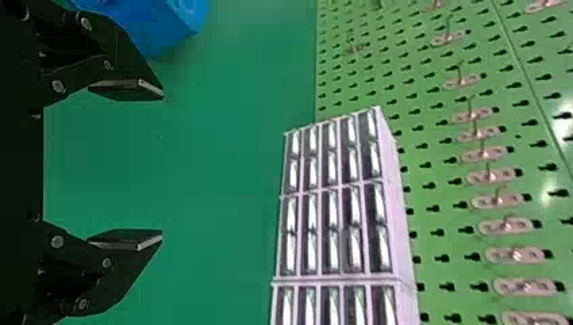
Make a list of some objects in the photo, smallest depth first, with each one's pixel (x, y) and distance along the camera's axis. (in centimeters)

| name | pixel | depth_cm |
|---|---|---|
| metal pegboard hook | [460, 81] | 67.8 |
| metal pegboard hook | [449, 37] | 74.5 |
| green pegboard | [422, 67] | 75.3 |
| metal pegboard hook | [353, 48] | 91.9 |

